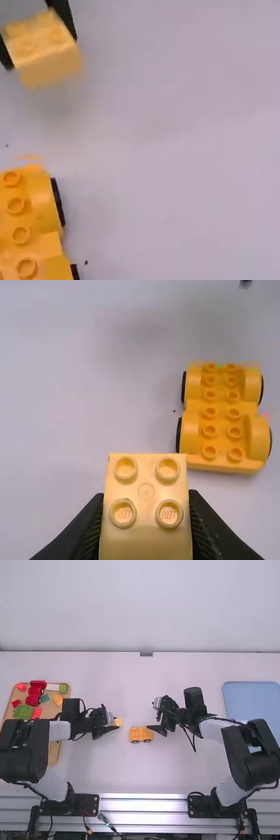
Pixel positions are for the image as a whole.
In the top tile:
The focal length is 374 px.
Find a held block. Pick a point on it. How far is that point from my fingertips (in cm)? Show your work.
Where the fingertips would meet: pixel (137, 254), depth ≈ 9.5 cm
Held block: pixel (42, 49), depth ≈ 18.5 cm
Ahead = object depth − fingertip depth = 18.5 − 9.5 = 9.0 cm
Right of the fingertips ≈ -4.7 cm
Down from the fingertips ≈ -6.9 cm
Total distance = √(ahead² + right² + down²) = √(9.0² + (-4.7)² + (-6.9)²) = 12.3 cm
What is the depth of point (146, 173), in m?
0.231
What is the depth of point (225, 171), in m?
0.235
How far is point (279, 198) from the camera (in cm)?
22.6
